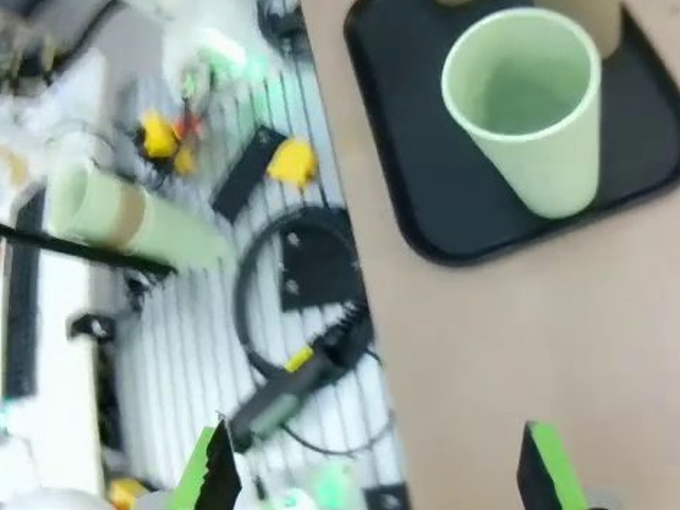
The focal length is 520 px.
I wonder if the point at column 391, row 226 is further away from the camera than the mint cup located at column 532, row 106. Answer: Yes.
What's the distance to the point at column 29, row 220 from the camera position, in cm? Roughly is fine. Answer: I'd say 96 centimetres.
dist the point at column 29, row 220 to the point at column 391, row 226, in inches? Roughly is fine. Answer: That's roughly 34 inches.
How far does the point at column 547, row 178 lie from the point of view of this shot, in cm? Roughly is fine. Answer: 30 centimetres.
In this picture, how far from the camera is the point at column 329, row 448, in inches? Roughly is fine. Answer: Maybe 23 inches.
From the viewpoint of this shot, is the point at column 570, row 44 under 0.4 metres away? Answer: Yes.
